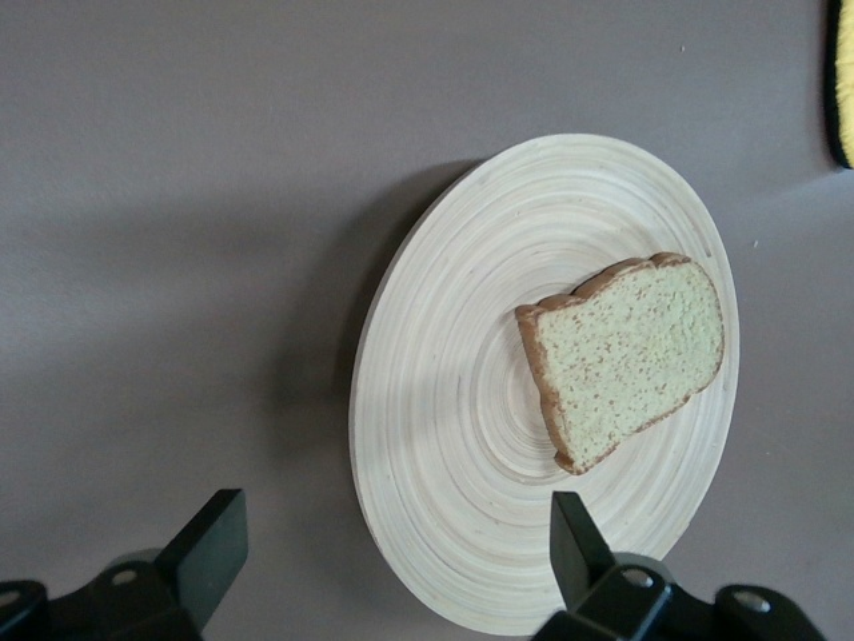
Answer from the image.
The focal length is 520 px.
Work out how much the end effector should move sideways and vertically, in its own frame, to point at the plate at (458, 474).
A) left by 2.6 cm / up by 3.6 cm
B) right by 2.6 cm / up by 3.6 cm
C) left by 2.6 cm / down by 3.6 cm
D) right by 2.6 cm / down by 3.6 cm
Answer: D
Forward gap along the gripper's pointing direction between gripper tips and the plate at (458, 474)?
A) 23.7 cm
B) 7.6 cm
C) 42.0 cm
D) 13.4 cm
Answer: D
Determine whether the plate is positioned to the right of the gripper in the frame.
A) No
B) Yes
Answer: B
